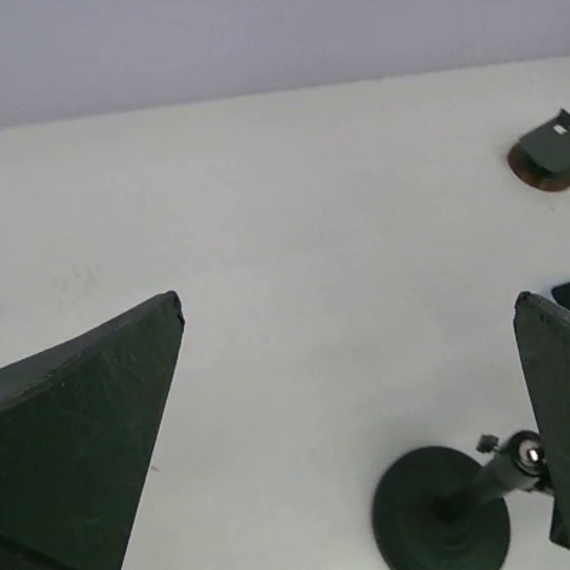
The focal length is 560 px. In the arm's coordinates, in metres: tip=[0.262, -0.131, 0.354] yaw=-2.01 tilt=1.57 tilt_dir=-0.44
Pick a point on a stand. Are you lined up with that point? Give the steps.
Stand: pixel (451, 510)
Spot straight below the gripper: (272, 553)
Gap right in the image ~ 0.138 m
Gap up in the image ~ 0.032 m
Image right, in the arm's axes = (cos(yaw), sin(yaw)) = (cos(-2.01), sin(-2.01)) = (-0.425, -0.905)
Image up, in the arm's axes = (-sin(yaw), cos(yaw)) = (0.905, -0.425)
Move = gap right * image right + gap up * image up = 0.138 * (-0.425, -0.905) + 0.032 * (0.905, -0.425) = (-0.030, -0.138) m
New position = tip + move = (0.262, -0.131) + (-0.030, -0.138) = (0.232, -0.269) m
Length of the move = sqrt((-0.030)**2 + (-0.138)**2) = 0.141 m
Lined up (within 0.02 m)? 0.141 >= 0.02, so no
